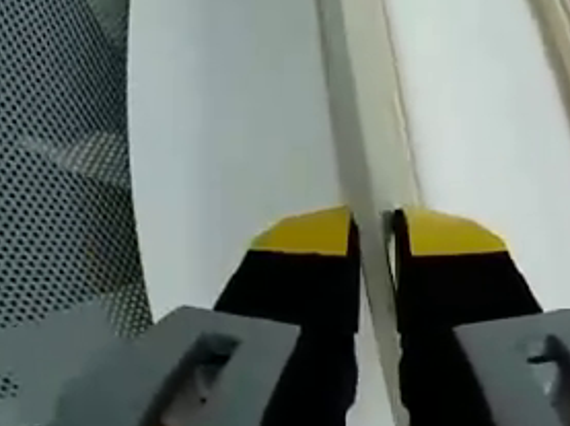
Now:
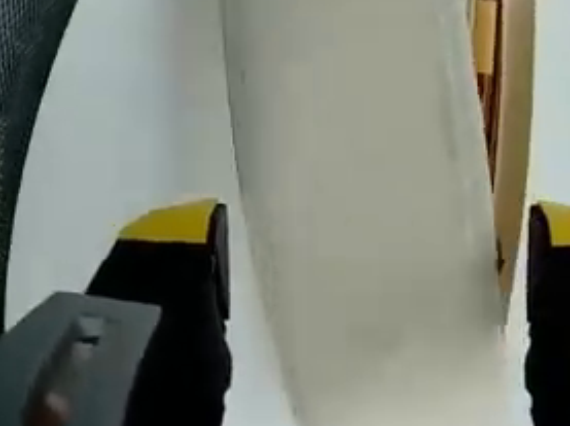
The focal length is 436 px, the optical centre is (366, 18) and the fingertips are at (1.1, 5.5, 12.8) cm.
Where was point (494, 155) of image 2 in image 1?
out of view
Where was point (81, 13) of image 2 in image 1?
[136, 77]
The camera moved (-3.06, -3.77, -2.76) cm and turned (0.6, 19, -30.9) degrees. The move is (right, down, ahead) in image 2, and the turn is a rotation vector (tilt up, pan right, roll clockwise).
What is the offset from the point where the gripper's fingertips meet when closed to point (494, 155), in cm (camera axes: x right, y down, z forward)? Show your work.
Same point in image 1: out of view, so can't triangulate
Depth by eye ≈ 22.0 cm
Right of the camera ≈ 6.9 cm
Down from the camera ≈ 7.4 cm
From the fingertips = (right, down, depth) - fingertips = (6.9, 7.4, 22.0) - (1.1, 5.5, 12.8) = (5.8, 1.9, 9.2) cm
Between the fingers? no
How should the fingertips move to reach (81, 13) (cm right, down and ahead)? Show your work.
Same point in image 1: (136, 77)
Lens distortion: significant, but it mostly cancels in the depth
With the camera's turn undone = (136, 77) rotated by (-0.6, -19, 30.9) degrees = (-89, -110)
Shift in x = -89 - 81 = -170 px
Pixels from centre = -89 - 366 = -455 px
Depth = (focal length × move right - pixels from centre × move ahead) / shift = (436 × (-3.06) - (-455) × (-2.76)) / (-170) = (-1334.16 - 1255.8) / (-170) = -2589.96 / (-170) = 15.2 cm
Right of the camera ≈ -11.8 cm
Down from the camera ≈ -0.2 cm
From the fingertips = (right, down, depth) - fingertips = (-11.8, -0.2, 15.2) - (1.1, 5.5, 12.8) = (-12.9, -5.7, 2.4) cm
Between the fingers? no
